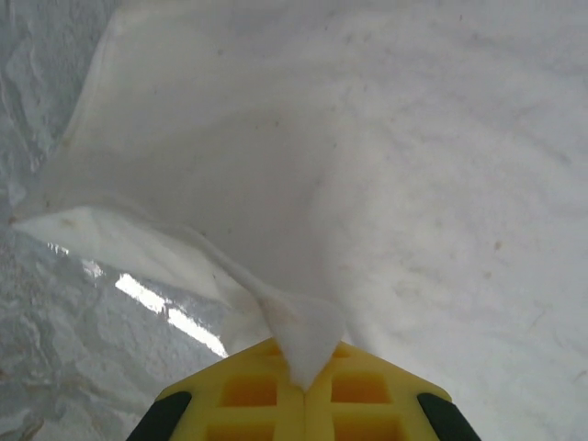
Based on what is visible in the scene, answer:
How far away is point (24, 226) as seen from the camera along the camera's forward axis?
0.202 meters

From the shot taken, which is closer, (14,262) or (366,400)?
(366,400)

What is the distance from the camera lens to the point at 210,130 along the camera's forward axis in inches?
8.33

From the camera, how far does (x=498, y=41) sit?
0.234 metres

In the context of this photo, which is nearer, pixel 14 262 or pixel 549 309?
pixel 14 262

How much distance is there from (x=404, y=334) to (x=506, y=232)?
110 mm

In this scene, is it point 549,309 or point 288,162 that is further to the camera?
point 549,309

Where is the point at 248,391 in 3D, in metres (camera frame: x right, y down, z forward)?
(-0.010, 0.035, 0.073)

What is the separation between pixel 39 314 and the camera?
21.7cm

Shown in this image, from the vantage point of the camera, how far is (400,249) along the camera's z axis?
0.844ft

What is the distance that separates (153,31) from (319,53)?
93mm

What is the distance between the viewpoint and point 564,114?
10.14 inches

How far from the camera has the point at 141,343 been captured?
23.5 centimetres

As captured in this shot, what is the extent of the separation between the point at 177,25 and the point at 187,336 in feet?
0.623

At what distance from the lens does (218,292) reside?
23.2cm

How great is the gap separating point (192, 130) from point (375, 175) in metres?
0.119

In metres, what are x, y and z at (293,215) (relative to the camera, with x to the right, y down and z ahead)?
(-0.003, -0.004, 0.235)
